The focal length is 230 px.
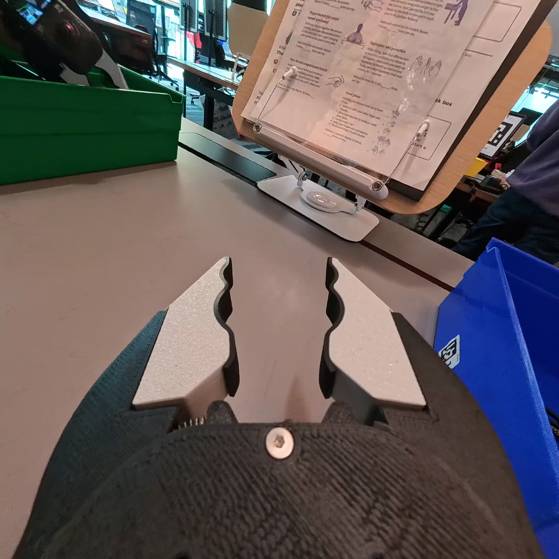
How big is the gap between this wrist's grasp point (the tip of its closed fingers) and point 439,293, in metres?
0.309

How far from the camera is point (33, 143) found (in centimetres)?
25.9

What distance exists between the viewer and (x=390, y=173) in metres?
0.293

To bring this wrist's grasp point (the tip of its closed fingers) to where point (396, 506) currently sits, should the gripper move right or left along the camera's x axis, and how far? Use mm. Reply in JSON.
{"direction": "right", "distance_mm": 21}

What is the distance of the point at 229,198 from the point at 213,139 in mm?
311

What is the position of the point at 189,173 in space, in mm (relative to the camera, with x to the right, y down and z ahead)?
(-159, -188, 415)

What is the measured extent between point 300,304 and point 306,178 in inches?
13.55

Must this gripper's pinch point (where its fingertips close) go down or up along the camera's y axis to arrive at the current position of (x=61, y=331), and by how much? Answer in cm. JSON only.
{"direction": "down", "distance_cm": 5.2}

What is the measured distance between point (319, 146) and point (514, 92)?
213 mm

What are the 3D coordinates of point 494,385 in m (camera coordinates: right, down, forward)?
(0.123, 0.061, 0.134)

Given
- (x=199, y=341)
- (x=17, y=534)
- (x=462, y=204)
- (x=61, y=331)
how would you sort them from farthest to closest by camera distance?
1. (x=462, y=204)
2. (x=61, y=331)
3. (x=17, y=534)
4. (x=199, y=341)

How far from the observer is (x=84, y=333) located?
172 mm

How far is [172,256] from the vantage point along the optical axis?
9.98 inches

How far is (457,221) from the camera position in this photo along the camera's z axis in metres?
1.953

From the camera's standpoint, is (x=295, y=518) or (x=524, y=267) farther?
(x=524, y=267)

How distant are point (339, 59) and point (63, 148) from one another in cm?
36.7

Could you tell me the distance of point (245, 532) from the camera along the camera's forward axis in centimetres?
3.9

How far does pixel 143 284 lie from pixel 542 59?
1.532ft

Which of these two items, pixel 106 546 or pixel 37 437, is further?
pixel 37 437

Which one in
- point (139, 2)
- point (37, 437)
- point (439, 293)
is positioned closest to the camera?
point (37, 437)

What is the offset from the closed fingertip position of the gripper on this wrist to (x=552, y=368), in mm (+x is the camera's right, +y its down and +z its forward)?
(329, 122, 130)

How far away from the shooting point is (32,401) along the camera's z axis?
0.137m

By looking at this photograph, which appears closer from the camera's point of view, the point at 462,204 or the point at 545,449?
the point at 545,449

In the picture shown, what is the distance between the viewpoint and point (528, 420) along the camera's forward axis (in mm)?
102

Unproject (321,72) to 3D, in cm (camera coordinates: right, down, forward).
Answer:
(5.7, -28.2, 31.9)

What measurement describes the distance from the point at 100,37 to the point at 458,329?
1.703ft

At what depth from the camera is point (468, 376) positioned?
167 mm
